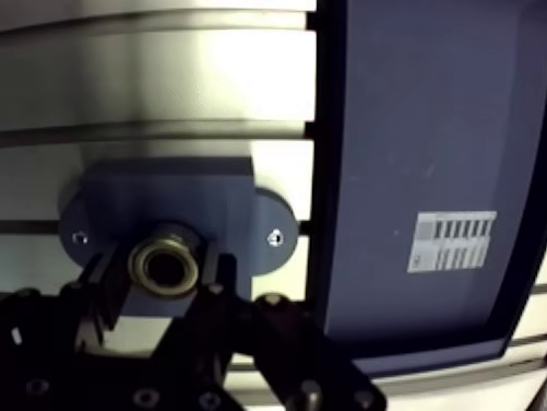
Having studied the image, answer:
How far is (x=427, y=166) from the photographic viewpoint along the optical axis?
19.4 cm

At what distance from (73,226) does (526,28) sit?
0.804 ft

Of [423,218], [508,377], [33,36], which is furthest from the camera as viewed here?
[508,377]

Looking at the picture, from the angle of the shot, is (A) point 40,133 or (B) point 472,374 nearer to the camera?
(A) point 40,133

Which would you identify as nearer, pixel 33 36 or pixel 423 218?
pixel 33 36

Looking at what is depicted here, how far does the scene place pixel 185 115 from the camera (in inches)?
7.09

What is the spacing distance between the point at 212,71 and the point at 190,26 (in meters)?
0.023

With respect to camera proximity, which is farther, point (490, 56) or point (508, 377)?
point (508, 377)

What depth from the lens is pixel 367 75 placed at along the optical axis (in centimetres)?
17.4

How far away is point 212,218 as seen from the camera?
0.575ft

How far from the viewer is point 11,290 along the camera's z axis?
211 millimetres

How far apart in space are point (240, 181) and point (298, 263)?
0.067 m

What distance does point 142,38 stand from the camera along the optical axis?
0.539 ft

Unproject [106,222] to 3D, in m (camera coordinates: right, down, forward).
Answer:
(-0.072, 0.007, 0.172)

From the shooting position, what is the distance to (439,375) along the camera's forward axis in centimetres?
27.1

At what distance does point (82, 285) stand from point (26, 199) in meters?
0.093

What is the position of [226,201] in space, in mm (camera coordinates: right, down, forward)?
(-19, -2, 173)

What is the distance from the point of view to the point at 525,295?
0.209m

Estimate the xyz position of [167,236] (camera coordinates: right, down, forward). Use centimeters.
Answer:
(-4.3, 1.3, 16.5)

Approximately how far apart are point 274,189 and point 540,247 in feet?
0.496

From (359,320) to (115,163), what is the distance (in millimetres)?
156

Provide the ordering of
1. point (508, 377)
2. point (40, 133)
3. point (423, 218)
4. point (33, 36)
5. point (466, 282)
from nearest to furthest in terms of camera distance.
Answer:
point (33, 36)
point (40, 133)
point (423, 218)
point (466, 282)
point (508, 377)

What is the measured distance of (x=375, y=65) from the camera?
172mm
